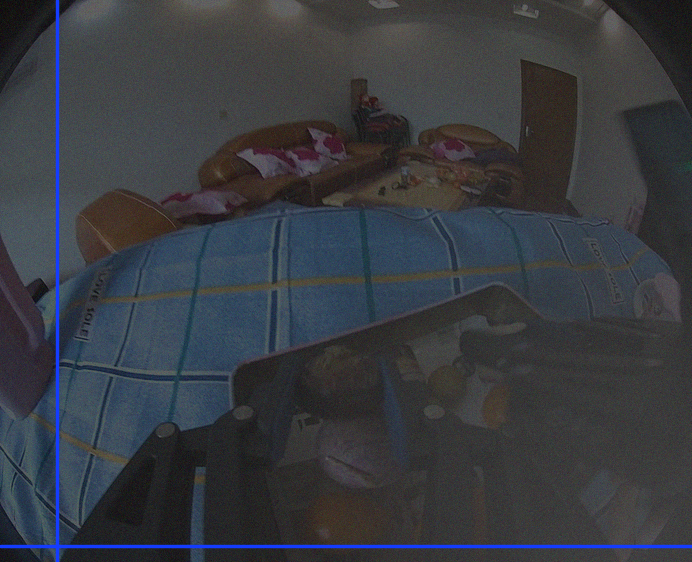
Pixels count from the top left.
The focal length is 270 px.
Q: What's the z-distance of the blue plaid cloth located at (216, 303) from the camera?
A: roughly 21.2 centimeters
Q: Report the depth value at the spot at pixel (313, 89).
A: roughly 266.7 centimeters
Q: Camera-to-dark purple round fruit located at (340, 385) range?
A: roughly 10.1 centimeters
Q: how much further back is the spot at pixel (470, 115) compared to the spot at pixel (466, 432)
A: roughly 268.3 centimeters
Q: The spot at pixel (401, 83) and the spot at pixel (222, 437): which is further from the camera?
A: the spot at pixel (401, 83)
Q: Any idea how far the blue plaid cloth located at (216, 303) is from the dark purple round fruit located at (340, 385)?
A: roughly 15.6 centimeters
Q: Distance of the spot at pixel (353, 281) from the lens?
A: roughly 21.9 centimeters
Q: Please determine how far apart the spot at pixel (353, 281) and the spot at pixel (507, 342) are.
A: roughly 13.7 centimeters
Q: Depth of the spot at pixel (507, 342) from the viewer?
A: roughly 10.4 centimeters
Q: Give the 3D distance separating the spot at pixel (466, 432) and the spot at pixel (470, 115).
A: roughly 415.0 centimeters
